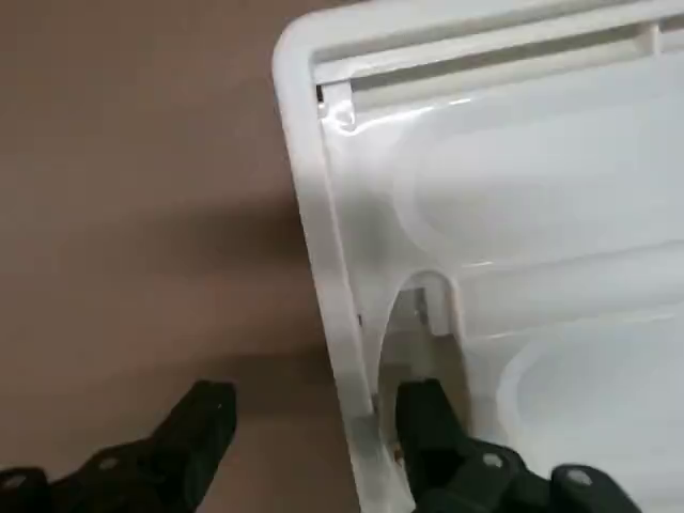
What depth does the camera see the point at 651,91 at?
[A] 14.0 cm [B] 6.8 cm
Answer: [A] 14.0 cm
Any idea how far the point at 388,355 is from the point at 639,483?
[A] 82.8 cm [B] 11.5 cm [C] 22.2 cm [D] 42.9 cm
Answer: [B] 11.5 cm
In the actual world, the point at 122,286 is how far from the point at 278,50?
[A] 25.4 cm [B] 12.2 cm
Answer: [B] 12.2 cm
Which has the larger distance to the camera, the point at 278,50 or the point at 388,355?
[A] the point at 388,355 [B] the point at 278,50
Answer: [A] the point at 388,355
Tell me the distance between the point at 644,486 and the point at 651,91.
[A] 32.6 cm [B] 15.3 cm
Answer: [B] 15.3 cm
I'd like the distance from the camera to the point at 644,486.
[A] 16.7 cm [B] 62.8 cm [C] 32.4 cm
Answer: [A] 16.7 cm
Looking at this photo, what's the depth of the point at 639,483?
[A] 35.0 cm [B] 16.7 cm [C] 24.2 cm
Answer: [B] 16.7 cm
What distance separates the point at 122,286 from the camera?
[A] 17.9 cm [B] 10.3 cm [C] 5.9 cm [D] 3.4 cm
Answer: [A] 17.9 cm
